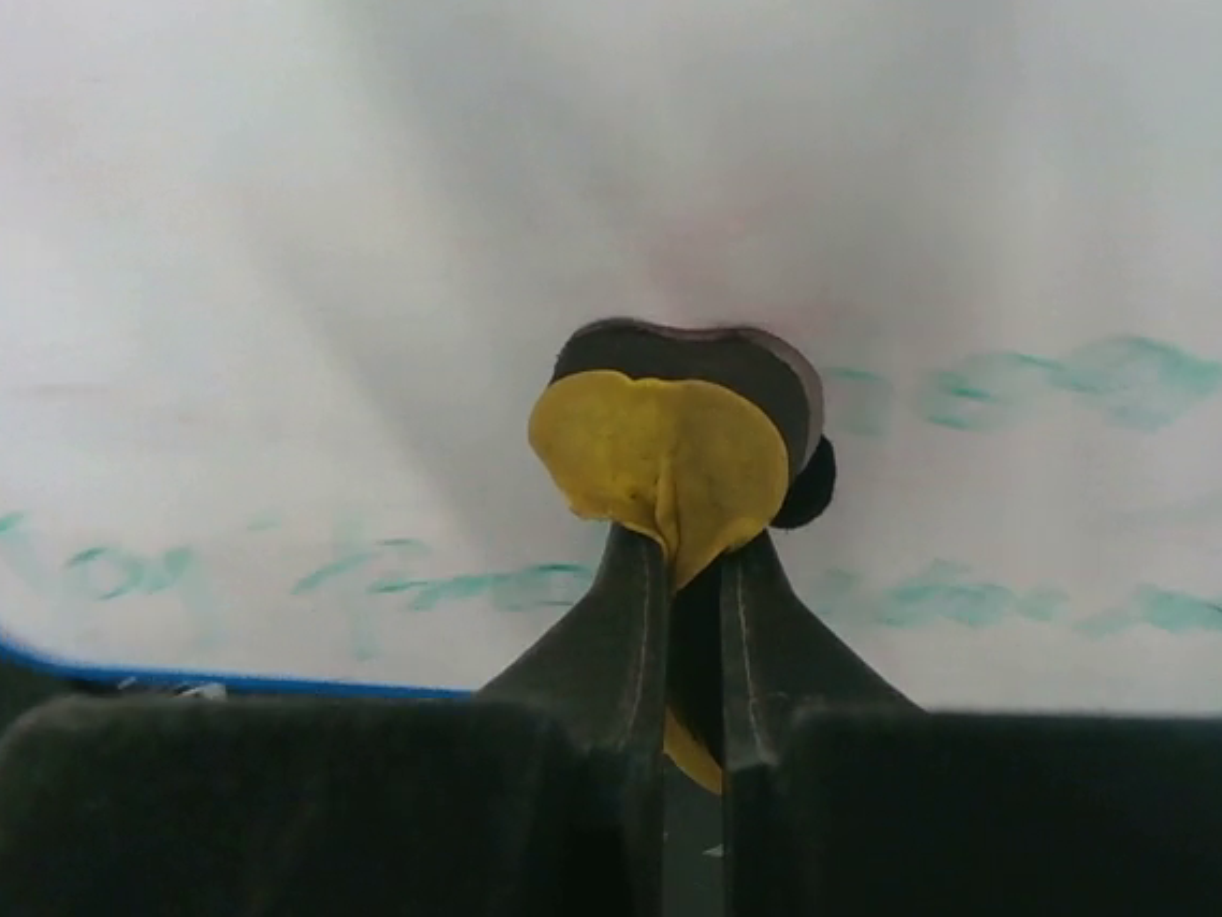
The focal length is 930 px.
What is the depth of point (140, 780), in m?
0.033
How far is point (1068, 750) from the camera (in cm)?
3.4
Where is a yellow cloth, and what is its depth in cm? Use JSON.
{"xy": [662, 449], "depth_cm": 11.5}
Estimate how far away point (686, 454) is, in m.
0.115
